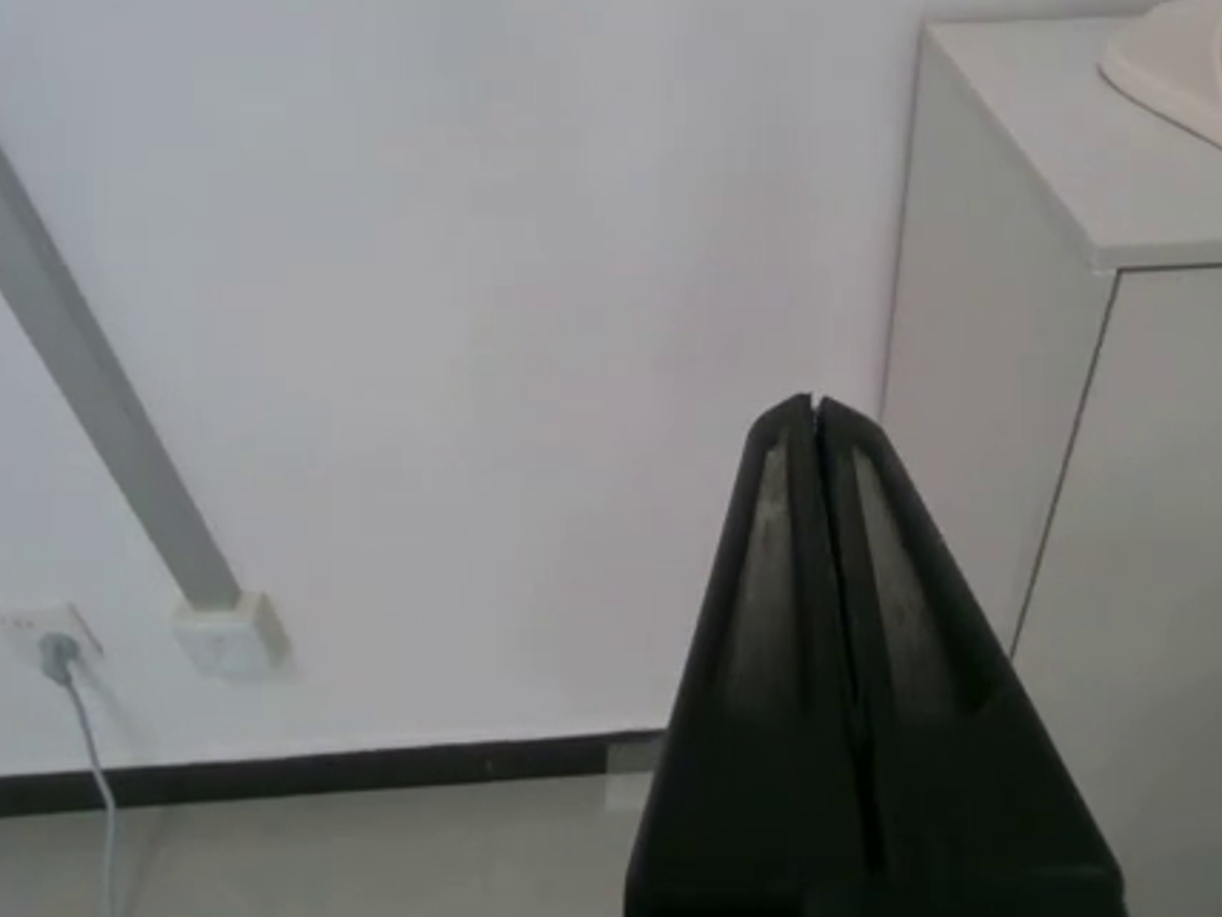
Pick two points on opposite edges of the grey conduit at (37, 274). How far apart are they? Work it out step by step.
Real span ~ 3.5 cm
Edges: (1, 295), (63, 260)
Span in pixels = sqrt((63 - 1)**2 + (295 - 260)**2) = 71 px
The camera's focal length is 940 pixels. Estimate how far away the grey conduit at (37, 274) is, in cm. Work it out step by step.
Depth = focal length * real span / span in pixels = 940 * 3.5 / 71 = 46.3 cm
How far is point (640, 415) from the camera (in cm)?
58.5
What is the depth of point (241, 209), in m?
0.485
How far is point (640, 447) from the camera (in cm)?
60.1
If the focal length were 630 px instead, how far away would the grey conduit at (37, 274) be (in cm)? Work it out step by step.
Depth = focal length * real span / span in pixels = 630 * 3.5 / 71 = 31.1 cm
